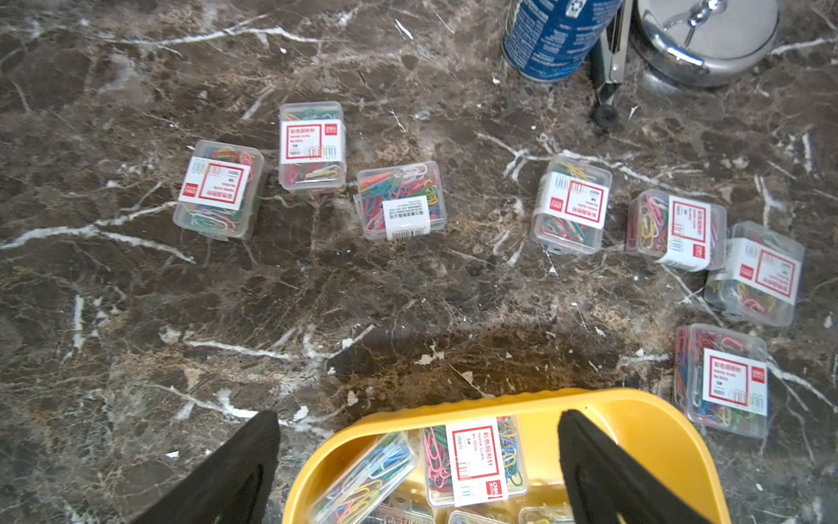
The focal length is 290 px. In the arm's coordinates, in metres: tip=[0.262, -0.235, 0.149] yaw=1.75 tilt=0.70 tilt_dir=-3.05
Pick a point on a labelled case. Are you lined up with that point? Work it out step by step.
Labelled case: pixel (473, 459)
Going straight down, the gripper lands at: (403, 372)
Gap right in the image ~ 0.048 m
Gap up in the image ~ -0.049 m
Image right, in the arm's axes = (cos(yaw), sin(yaw)) = (cos(1.75), sin(1.75)) = (-0.178, 0.984)
Image up, in the arm's axes = (-sin(yaw), cos(yaw)) = (-0.984, -0.178)
Move = gap right * image right + gap up * image up = 0.048 * (-0.178, 0.984) + (-0.049) * (-0.984, -0.178) = (0.040, 0.056) m
Goal = tip + move = (0.262, -0.235) + (0.040, 0.056) = (0.302, -0.179) m
Length of the move = sqrt(0.040**2 + 0.056**2) = 0.069 m
Lined up (within 0.02 m)? 0.069 >= 0.02, so no
